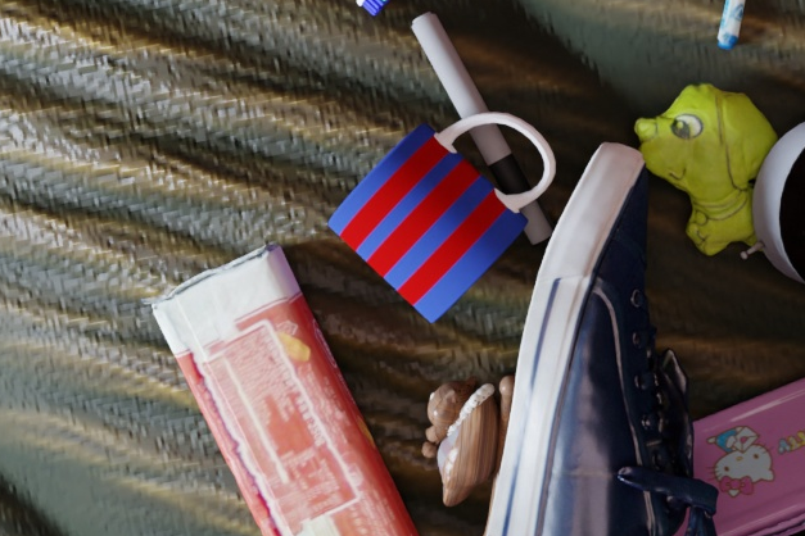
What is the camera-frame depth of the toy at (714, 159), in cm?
62.9
